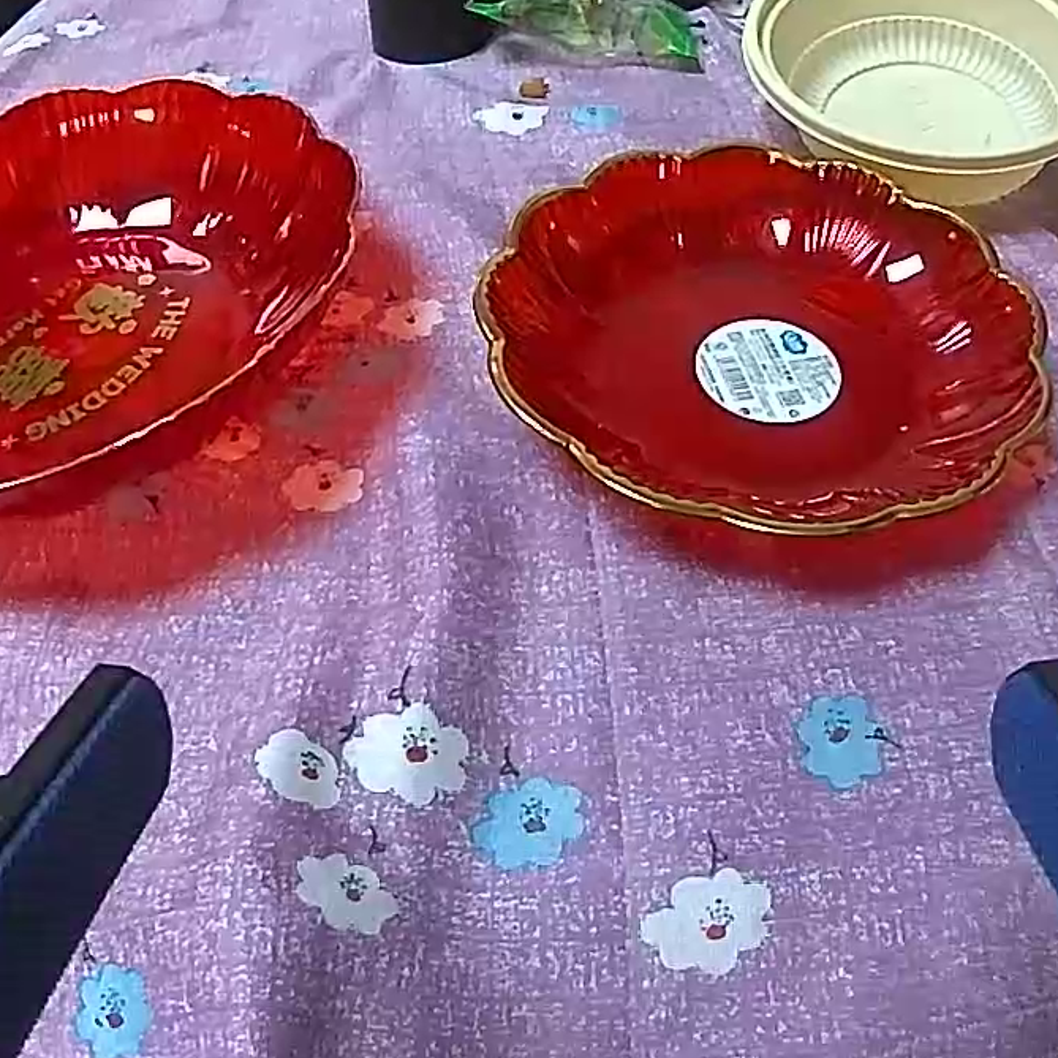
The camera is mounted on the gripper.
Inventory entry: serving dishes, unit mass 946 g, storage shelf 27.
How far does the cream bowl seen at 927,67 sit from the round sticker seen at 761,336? About 18.8 centimetres.
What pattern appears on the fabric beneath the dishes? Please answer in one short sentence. The fabric is printed with white and blue flowers.
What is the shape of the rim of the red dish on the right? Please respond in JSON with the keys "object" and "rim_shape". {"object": "red dish on the right", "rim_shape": "scalloped"}
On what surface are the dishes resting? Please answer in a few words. A purple cloth-covered surface
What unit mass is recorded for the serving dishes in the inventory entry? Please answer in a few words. 946 g
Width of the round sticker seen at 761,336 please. The round sticker seen at 761,336: about 4.4 centimetres.
